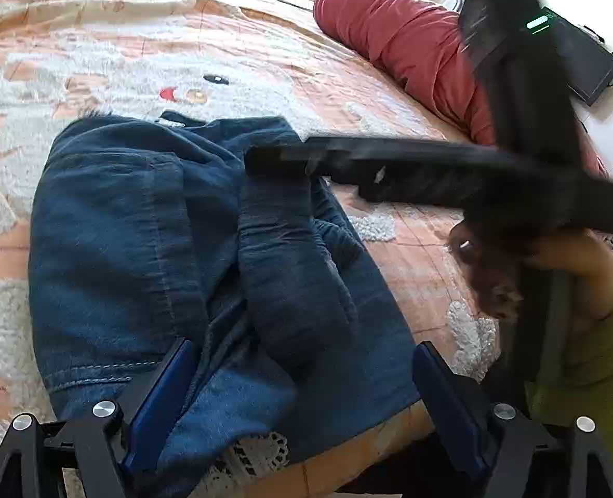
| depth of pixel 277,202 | 143 mm |
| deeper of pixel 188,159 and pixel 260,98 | pixel 260,98 |
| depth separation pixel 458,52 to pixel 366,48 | 157 mm |
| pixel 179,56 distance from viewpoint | 331 mm |
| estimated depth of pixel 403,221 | 283 mm |
